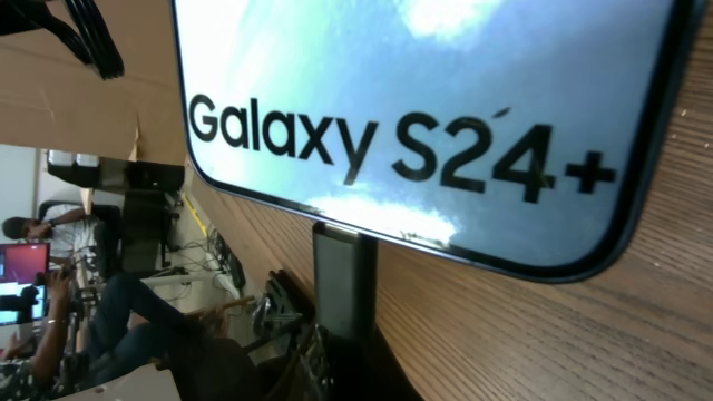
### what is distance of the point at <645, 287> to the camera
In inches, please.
7.7 in

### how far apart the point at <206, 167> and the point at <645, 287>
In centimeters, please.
23.2 cm

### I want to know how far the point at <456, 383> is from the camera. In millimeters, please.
279 mm

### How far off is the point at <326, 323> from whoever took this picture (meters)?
0.074 m

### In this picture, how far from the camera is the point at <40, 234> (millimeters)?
2966 mm

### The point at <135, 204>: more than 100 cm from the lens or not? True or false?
true

